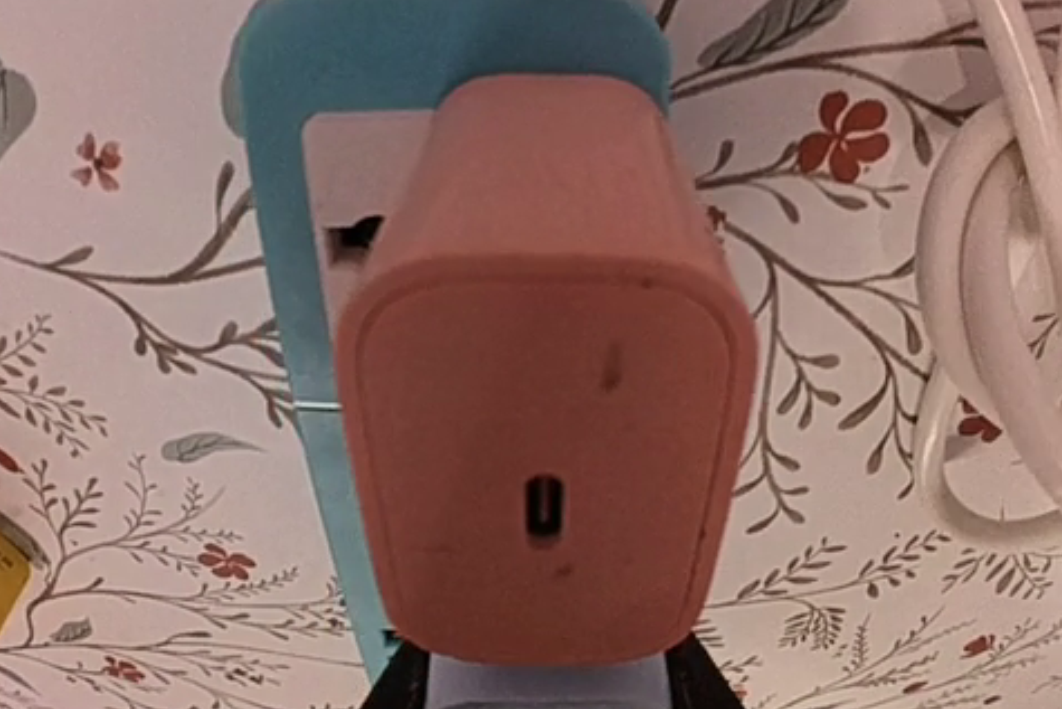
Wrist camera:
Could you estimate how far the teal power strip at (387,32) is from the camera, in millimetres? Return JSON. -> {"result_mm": 76}
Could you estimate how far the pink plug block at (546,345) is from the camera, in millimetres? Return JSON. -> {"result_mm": 45}
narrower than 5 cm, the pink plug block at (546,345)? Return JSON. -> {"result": true}
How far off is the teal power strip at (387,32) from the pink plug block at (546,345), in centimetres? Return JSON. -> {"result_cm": 4.5}
